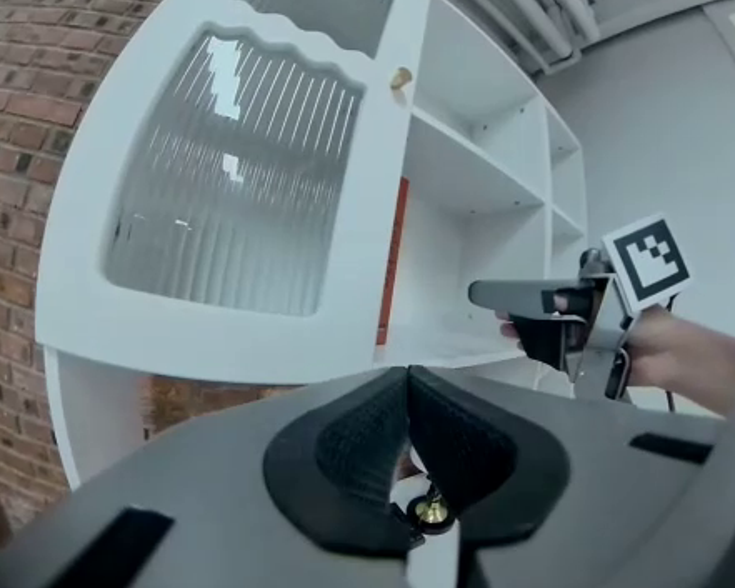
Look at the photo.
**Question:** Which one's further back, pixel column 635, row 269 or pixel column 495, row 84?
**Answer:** pixel column 495, row 84

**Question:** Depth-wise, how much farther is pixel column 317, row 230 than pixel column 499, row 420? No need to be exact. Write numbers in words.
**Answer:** sixteen centimetres

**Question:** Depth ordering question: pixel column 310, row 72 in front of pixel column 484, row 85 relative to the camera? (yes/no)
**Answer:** yes

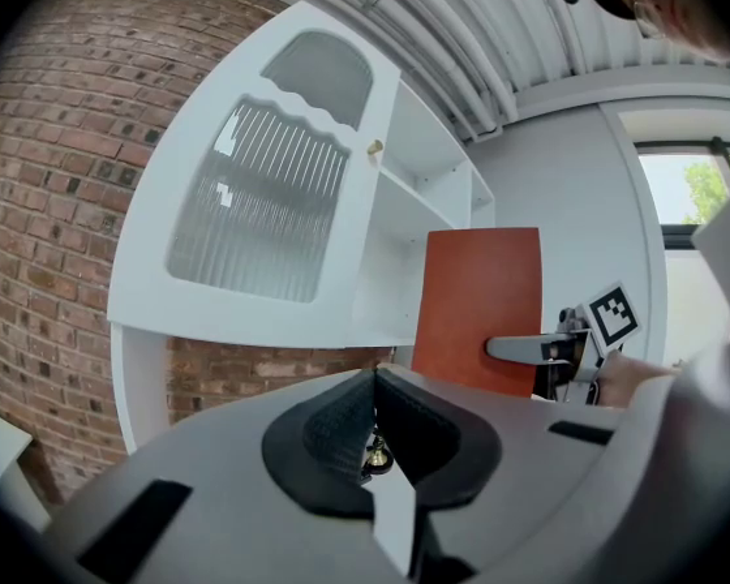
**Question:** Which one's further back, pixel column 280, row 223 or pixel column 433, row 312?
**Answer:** pixel column 433, row 312

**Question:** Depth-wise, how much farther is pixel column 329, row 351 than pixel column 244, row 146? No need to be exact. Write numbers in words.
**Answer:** forty-five centimetres

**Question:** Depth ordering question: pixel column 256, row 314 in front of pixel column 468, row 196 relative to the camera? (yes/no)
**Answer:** yes

